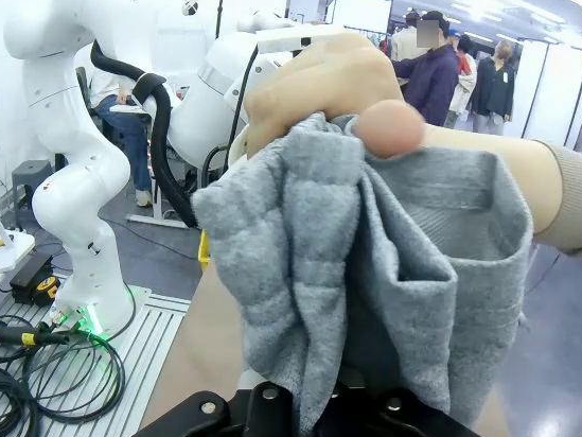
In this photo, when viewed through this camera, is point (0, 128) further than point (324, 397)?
Yes

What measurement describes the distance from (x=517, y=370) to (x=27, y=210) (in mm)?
3380

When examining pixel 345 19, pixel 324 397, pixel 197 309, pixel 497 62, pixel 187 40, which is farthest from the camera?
pixel 345 19

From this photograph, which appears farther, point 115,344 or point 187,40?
point 187,40

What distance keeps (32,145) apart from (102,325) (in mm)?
2654

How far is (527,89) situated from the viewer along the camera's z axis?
493.6 centimetres

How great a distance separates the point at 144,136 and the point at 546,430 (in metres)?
2.878

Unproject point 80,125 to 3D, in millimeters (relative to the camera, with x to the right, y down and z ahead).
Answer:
(-397, -178, 638)

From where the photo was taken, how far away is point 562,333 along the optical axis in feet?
6.321

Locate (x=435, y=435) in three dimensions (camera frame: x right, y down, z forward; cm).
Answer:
(3.4, 5.1, 7.7)

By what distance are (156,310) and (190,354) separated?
317mm

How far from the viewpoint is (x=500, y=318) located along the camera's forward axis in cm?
9.3

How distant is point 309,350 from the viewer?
0.095 m

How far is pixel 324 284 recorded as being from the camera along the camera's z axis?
0.099 m

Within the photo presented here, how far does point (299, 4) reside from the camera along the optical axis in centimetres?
574.3

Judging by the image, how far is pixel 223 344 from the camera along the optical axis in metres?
0.648

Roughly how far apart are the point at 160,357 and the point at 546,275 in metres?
2.858

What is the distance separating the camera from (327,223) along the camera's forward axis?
0.322ft

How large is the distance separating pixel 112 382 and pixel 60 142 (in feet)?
1.584

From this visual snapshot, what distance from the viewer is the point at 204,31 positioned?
7.718 feet

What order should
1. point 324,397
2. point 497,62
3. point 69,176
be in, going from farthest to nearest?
point 497,62, point 69,176, point 324,397

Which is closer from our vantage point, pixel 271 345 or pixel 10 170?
pixel 271 345

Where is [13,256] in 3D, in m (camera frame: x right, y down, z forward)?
(-0.762, 0.090, 0.860)
